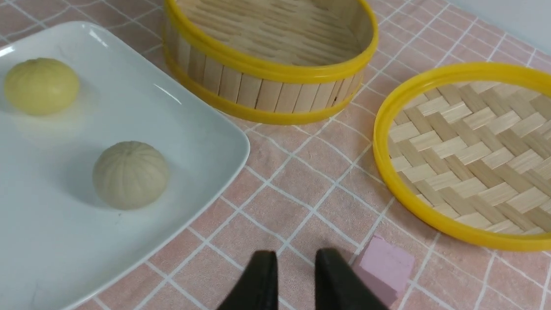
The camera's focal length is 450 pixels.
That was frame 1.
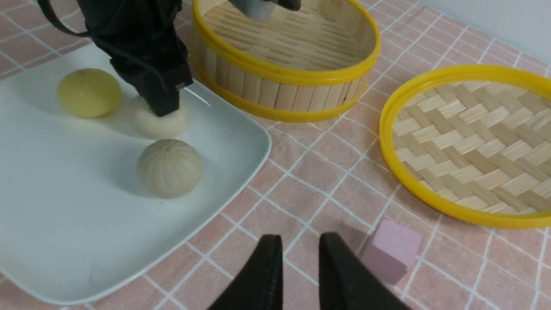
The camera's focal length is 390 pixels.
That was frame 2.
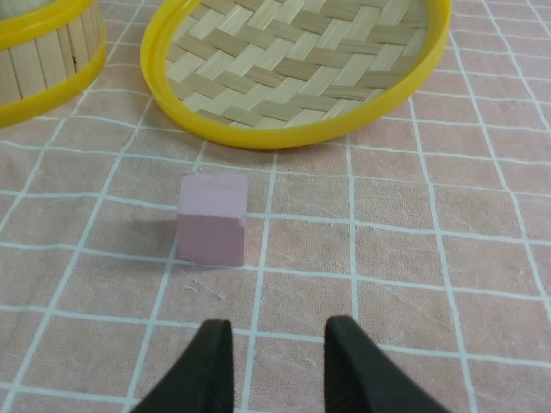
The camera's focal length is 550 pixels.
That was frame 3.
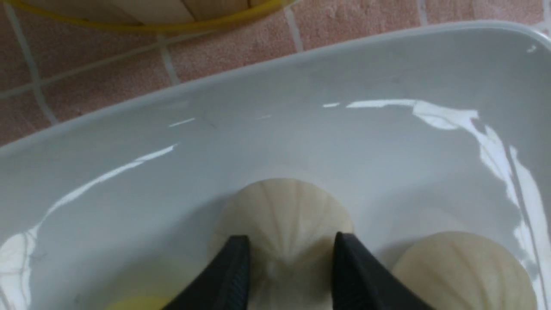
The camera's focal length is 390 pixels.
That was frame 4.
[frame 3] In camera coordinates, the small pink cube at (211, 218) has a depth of 26.2 cm.
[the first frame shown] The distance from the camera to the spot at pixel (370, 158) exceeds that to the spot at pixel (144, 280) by 13.0 cm.
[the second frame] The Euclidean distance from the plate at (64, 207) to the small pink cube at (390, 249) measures 26.2 cm.
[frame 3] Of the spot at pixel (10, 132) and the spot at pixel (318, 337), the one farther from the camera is the spot at pixel (10, 132).
